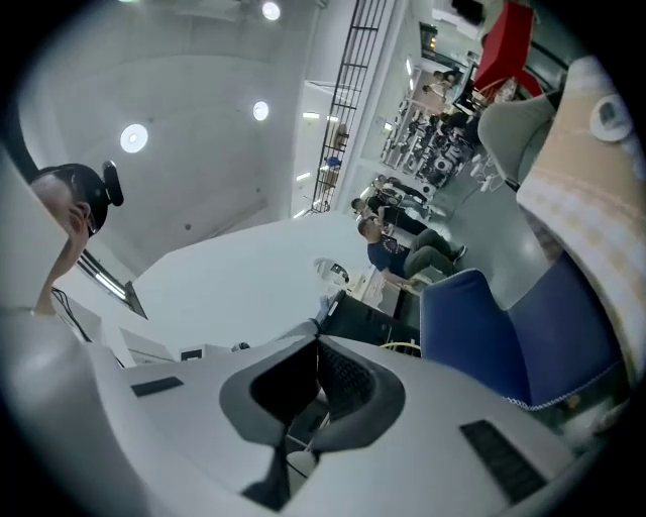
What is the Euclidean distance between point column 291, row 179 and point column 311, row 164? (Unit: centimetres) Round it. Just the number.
106
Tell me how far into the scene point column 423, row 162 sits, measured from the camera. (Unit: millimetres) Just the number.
3125
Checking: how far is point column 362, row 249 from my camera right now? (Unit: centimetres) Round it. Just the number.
278
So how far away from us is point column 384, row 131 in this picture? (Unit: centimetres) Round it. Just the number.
377
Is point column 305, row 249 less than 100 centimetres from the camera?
no
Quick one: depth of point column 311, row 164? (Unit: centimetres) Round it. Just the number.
572
